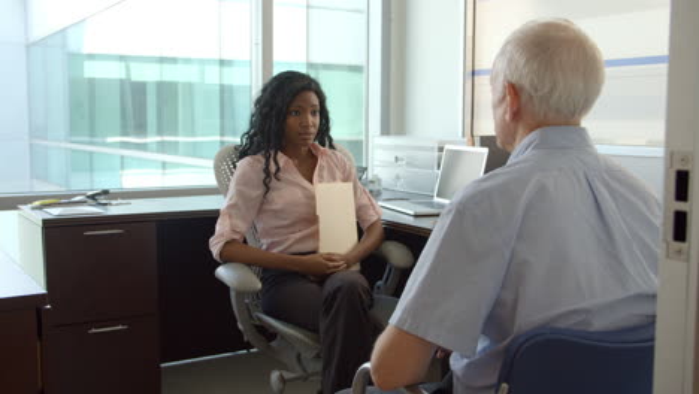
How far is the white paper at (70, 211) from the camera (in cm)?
274.5
